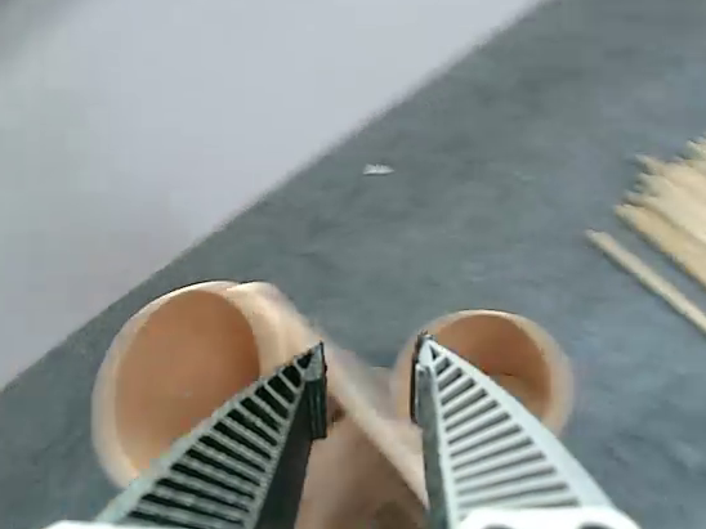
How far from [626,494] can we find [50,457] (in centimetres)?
43.2

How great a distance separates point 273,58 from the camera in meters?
0.40

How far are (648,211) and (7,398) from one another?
54.6 cm

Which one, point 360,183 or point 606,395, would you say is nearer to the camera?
point 606,395

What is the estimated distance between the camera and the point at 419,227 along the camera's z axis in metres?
0.41

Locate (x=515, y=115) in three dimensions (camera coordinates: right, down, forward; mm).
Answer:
(116, -106, 415)

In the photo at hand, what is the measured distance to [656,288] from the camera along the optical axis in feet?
1.08

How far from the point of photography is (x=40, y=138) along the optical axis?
375 millimetres

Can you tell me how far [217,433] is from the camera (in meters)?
0.10

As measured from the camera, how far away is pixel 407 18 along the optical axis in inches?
16.68

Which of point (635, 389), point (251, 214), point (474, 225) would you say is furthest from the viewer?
point (251, 214)

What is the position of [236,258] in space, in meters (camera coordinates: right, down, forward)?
(-0.095, -0.005, 0.476)

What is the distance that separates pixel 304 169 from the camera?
0.48 m

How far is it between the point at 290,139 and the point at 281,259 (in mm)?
95

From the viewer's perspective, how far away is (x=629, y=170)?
0.36 meters

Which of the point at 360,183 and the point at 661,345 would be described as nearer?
the point at 661,345

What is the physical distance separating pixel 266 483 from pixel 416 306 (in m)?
0.30

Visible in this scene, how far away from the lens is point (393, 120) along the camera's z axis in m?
0.46

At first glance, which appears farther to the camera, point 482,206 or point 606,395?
point 482,206

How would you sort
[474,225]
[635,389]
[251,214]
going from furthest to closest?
1. [251,214]
2. [474,225]
3. [635,389]

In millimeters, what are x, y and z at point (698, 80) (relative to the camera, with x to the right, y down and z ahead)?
(217, -115, 367)

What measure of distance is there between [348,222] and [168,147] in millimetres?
141

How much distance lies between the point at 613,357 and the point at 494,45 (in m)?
0.25
